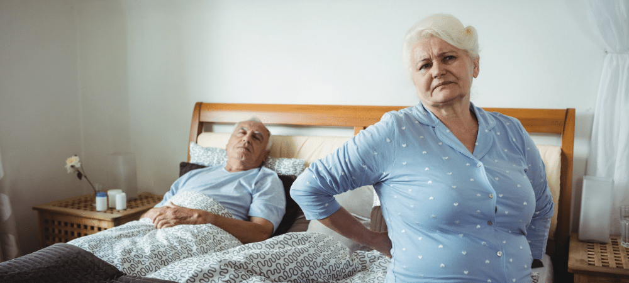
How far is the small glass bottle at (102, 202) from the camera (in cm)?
245.9
